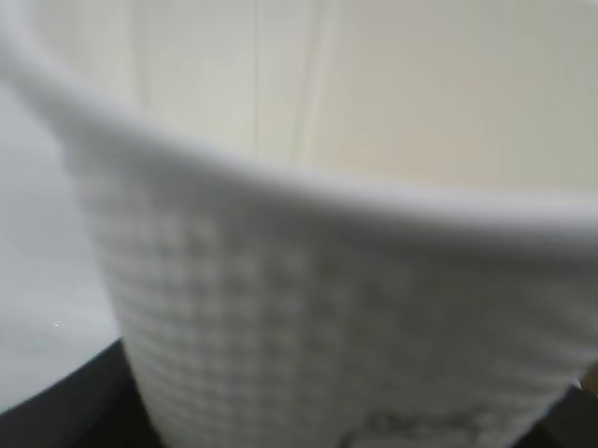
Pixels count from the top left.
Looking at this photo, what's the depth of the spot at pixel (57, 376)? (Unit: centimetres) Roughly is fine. Approximately 20 cm
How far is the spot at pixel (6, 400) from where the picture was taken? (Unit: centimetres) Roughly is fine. Approximately 19 cm
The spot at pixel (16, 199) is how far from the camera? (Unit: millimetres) Approximately 291 mm
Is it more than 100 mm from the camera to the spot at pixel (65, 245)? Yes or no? Yes
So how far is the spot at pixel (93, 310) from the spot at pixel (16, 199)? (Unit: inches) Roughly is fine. Approximately 4 in
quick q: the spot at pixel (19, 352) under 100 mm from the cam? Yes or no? No
